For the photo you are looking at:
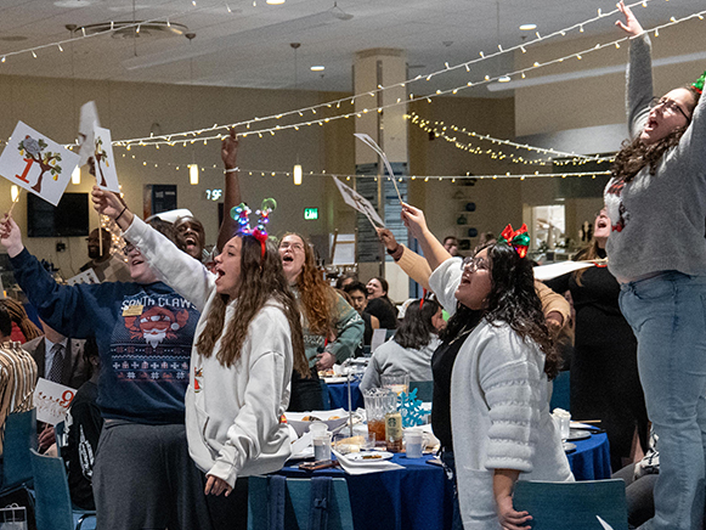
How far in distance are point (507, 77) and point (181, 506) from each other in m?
8.35

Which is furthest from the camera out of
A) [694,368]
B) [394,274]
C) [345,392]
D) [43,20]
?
[394,274]

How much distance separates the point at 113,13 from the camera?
36.6 feet

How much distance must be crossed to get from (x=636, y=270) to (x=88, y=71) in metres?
13.3

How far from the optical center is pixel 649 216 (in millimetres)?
2863

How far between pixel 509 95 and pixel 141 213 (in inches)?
278

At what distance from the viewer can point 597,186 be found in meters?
13.0

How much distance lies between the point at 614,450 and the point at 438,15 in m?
7.80

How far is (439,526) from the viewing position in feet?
11.7

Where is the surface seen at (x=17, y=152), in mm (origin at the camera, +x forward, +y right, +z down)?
(3954, -1359, -456)

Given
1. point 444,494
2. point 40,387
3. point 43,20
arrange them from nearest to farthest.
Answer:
point 444,494, point 40,387, point 43,20

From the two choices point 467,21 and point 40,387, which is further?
point 467,21

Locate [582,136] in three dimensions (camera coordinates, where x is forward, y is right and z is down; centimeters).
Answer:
(1280, 307, -171)

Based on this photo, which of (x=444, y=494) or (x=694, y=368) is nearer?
(x=694, y=368)

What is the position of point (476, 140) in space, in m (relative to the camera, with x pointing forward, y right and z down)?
(18.51, 2.39, -2.40)

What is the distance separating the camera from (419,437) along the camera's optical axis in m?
3.76

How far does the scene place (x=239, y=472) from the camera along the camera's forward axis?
3317 mm

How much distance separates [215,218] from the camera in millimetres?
17141

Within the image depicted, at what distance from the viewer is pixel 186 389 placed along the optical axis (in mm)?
3636

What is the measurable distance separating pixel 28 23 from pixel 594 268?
893cm

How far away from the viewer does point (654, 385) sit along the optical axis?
288 cm

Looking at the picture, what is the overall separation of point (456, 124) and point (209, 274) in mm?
15001
